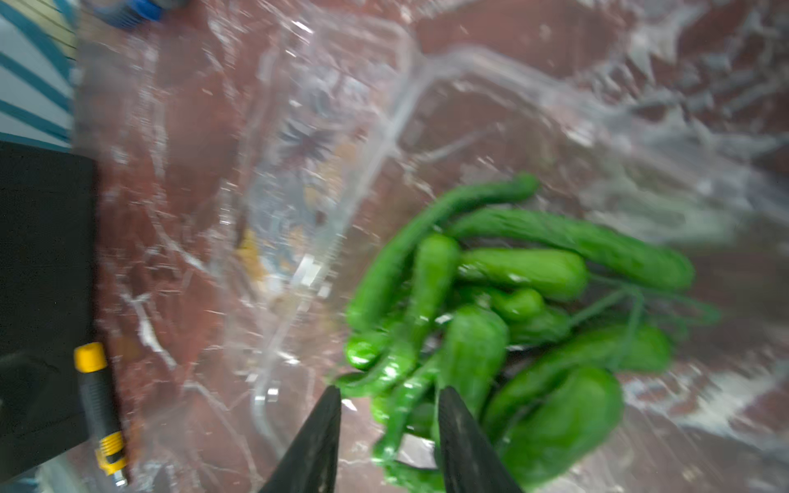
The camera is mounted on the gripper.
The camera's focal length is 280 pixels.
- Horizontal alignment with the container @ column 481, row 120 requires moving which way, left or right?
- Right
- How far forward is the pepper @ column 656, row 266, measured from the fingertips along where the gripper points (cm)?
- About 1.8 cm
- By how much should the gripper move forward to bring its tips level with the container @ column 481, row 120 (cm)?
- About 8.6 cm
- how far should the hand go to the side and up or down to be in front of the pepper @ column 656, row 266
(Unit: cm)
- Right 9.0 cm, then up 4.0 cm
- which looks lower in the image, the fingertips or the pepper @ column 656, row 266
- The fingertips
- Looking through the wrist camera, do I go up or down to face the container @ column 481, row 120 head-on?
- Up
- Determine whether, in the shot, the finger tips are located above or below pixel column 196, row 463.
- Above
